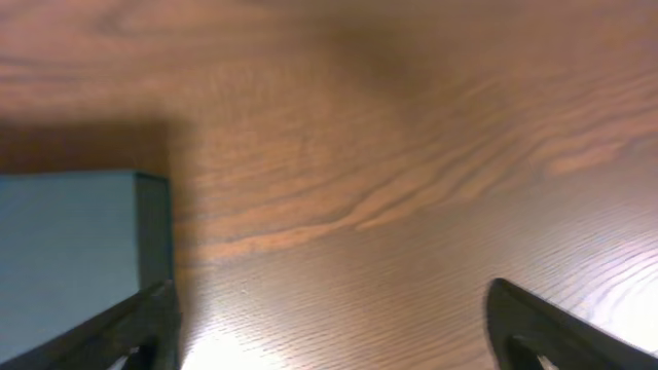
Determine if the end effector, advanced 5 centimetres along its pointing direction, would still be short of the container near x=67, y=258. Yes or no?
yes
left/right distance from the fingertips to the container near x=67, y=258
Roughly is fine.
17 centimetres left
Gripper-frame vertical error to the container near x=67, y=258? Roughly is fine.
6 centimetres down
